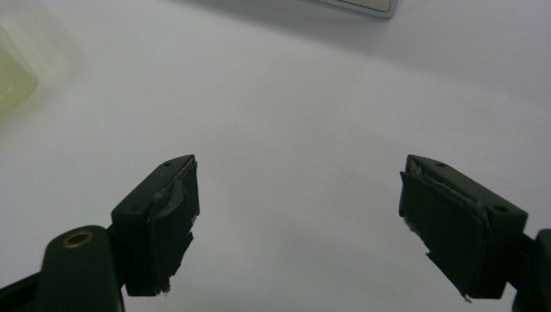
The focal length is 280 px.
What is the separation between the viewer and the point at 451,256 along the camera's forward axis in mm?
74

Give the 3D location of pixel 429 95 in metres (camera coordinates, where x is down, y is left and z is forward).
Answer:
(-0.043, -0.110, 0.199)

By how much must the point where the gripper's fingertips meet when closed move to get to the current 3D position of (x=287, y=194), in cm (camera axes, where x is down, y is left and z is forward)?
(1.9, 0.1, 7.1)

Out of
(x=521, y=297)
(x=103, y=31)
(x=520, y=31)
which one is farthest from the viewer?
(x=103, y=31)

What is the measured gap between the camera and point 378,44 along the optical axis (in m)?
0.222

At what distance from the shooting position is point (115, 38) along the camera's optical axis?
0.262 meters

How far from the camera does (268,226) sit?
0.177 meters

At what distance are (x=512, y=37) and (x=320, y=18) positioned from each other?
0.145m

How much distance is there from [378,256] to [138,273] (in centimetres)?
13.6

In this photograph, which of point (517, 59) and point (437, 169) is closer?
point (437, 169)

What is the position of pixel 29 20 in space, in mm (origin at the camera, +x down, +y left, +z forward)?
(-138, 250, 286)

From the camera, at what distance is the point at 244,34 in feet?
0.800

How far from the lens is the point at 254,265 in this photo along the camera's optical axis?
6.64 inches

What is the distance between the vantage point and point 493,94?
7.61 inches

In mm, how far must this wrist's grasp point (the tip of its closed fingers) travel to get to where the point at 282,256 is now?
78

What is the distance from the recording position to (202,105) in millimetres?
220

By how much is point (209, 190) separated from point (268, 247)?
55 millimetres

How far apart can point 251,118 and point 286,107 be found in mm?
27

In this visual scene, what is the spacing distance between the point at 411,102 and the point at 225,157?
0.449ft

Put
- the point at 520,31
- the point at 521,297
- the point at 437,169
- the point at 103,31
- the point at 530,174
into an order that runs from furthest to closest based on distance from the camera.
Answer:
the point at 103,31
the point at 520,31
the point at 530,174
the point at 437,169
the point at 521,297

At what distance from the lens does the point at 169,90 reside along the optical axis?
0.753 feet

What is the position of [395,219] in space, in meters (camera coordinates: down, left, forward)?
(0.038, -0.073, 0.169)

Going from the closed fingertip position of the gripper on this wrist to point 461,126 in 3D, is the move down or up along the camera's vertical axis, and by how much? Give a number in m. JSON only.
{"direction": "up", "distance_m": 0.026}

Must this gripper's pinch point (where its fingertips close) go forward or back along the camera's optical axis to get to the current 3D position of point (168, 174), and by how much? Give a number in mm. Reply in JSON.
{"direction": "back", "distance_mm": 29}

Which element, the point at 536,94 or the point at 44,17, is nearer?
the point at 536,94

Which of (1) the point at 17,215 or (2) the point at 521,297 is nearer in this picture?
(2) the point at 521,297

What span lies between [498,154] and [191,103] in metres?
0.215
